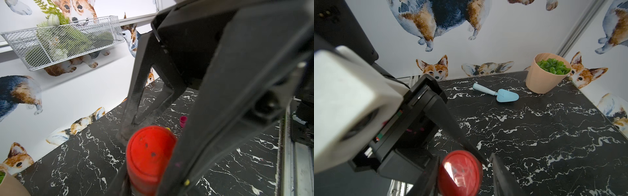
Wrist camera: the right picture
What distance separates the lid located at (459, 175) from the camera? About 3.1 inches
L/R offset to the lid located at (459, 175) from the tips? Left: 0.2 inches
